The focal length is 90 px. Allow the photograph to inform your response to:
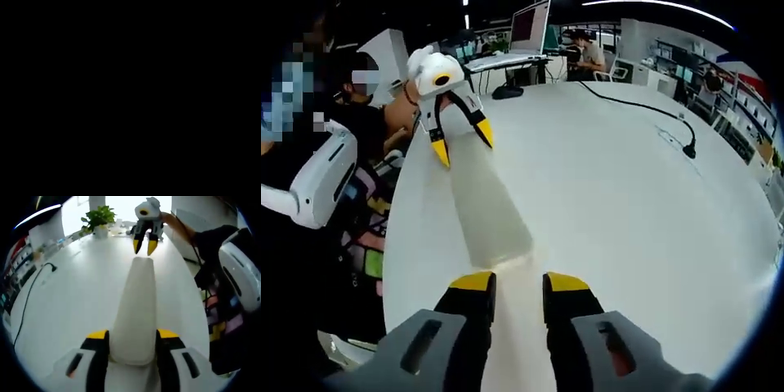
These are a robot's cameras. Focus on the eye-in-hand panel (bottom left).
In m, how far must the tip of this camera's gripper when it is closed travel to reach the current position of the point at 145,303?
0.042

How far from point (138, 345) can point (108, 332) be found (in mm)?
45

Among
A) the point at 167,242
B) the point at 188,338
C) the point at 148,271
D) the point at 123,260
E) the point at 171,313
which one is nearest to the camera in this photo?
the point at 188,338

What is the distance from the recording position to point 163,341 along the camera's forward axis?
8.2 cm

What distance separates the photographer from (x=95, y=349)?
0.067 meters

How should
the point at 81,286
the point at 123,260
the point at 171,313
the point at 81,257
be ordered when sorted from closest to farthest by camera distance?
the point at 171,313, the point at 81,286, the point at 123,260, the point at 81,257

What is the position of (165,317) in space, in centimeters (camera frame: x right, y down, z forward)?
(5.8, 4.5, 14.4)

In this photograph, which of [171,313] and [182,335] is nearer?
[182,335]

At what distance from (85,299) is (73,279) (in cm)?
11.0

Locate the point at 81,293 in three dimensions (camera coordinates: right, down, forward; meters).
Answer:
(-0.127, 0.000, 0.184)

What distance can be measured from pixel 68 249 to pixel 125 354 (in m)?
0.914

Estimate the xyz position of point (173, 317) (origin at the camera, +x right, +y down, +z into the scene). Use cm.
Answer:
(7.7, 4.5, 14.4)

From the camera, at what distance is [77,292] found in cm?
18.7

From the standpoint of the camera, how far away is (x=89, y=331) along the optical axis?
0.412 ft

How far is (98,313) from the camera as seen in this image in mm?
150

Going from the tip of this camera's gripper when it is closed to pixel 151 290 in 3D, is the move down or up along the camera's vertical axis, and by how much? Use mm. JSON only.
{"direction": "up", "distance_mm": 55}

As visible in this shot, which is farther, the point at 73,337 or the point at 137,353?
the point at 73,337

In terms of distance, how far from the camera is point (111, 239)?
0.557 m

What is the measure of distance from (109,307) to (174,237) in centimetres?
228.3

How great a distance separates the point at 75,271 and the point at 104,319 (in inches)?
9.22

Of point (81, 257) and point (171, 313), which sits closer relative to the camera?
point (171, 313)

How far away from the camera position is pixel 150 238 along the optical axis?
0.688 ft

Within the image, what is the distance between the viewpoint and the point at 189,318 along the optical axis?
0.139m

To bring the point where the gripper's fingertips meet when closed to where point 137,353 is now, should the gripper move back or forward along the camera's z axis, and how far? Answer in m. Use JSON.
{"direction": "back", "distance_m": 0.037}

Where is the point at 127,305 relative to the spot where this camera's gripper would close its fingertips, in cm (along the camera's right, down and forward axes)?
(-0.6, -3.2, 0.8)

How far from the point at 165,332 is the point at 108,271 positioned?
0.216 meters

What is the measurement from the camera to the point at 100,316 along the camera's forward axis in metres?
0.147
